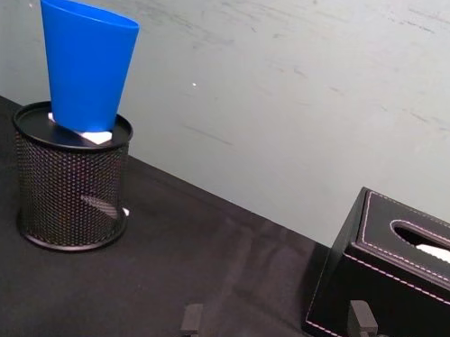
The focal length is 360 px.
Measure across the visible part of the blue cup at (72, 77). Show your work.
Real size ≈ 9.3 cm
Endpoints: (60, 125), (92, 6)
Size in pixels = sqrt((92 - 60)^2 + (125 - 6)^2) = 123 px
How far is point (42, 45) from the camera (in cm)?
79.2
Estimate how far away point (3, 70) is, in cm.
85.3
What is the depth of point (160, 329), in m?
0.25
